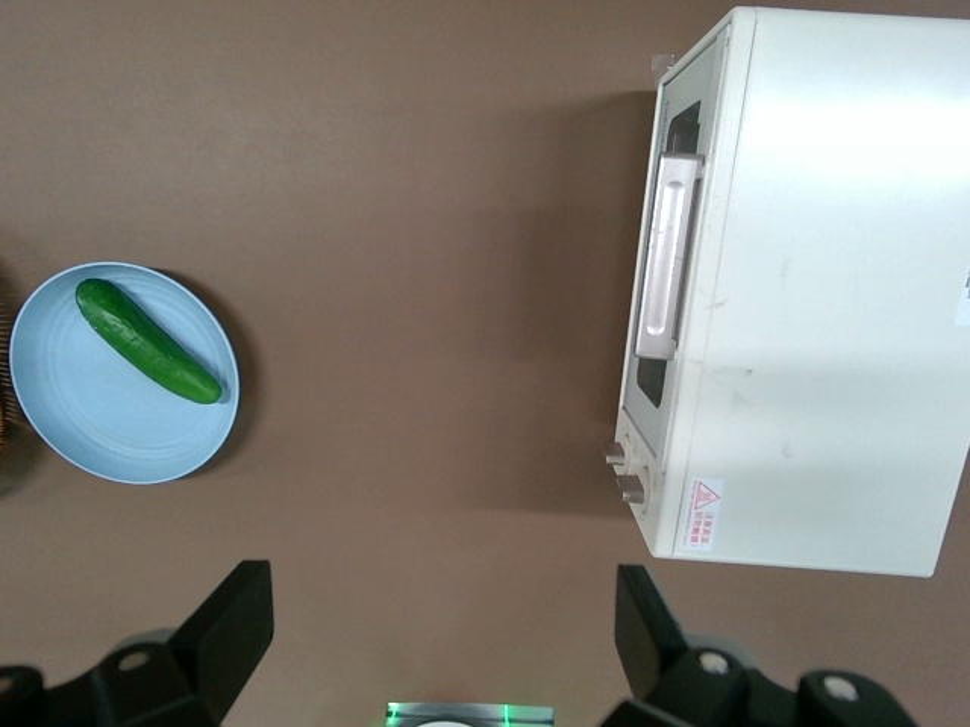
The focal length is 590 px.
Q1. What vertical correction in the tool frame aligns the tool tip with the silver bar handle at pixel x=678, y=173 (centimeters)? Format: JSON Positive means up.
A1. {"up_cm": 14.6}

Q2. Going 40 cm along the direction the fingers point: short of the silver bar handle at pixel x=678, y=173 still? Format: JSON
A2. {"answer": false}

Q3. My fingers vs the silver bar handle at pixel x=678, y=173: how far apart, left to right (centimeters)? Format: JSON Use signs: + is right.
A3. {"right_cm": 12.7}

